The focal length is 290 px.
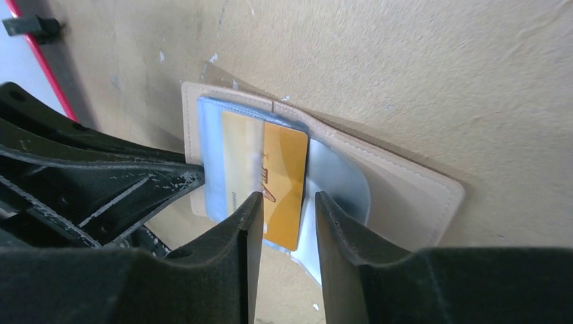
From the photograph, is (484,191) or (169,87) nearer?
(484,191)

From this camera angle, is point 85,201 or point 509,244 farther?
point 85,201

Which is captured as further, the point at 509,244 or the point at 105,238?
the point at 105,238

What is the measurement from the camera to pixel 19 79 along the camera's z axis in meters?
0.28

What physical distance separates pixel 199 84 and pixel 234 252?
140mm

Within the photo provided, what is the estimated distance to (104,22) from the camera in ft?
0.76

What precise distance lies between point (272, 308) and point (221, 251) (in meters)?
0.21

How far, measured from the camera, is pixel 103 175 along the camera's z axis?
0.17 meters

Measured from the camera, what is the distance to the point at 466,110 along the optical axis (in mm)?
108

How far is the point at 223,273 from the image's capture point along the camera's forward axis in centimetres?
6.6

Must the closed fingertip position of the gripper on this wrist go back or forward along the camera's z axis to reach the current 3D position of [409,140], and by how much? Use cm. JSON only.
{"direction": "back", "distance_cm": 2.4}

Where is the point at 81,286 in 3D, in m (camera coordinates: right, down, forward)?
(-0.023, 0.013, 0.031)

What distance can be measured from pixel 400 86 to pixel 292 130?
55mm

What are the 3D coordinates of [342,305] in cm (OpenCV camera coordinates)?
(1.3, 3.6, 7.6)

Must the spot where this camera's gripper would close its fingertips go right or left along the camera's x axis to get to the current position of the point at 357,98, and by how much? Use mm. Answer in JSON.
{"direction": "right", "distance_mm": 31}

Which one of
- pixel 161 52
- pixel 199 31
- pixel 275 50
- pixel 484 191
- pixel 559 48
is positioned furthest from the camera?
pixel 161 52

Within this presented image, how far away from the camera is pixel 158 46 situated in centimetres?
20.1

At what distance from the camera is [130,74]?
0.24 metres

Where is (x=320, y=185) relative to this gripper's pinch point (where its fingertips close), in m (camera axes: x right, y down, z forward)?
(0.017, -0.005, 0.007)

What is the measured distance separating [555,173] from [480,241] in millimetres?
40

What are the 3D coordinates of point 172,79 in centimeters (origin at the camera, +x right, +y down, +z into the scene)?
(-8.4, -6.2, 20.7)

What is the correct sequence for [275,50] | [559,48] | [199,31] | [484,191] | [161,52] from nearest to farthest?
[559,48] < [484,191] < [275,50] < [199,31] < [161,52]

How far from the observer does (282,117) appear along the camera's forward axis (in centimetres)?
15.8

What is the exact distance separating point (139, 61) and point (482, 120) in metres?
0.23

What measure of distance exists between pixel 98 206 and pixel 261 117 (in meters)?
0.12

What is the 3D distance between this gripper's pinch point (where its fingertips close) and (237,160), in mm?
46

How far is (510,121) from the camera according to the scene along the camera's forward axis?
0.10 metres
